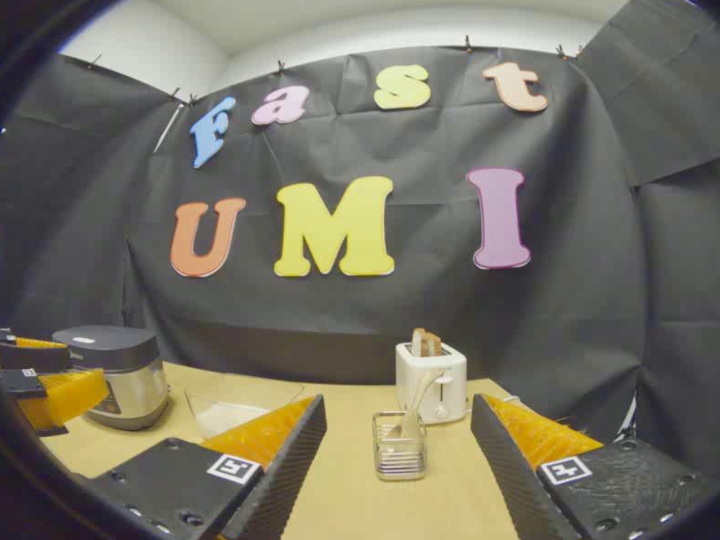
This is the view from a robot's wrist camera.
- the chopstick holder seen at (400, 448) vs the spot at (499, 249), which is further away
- The spot at (499, 249)
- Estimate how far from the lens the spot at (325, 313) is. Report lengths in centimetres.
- Around 81.1cm
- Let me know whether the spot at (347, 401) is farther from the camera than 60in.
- No
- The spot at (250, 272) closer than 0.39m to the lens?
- No
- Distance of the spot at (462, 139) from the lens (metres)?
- Around 0.778m
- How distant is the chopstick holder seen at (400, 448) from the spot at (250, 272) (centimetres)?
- Around 71.3cm
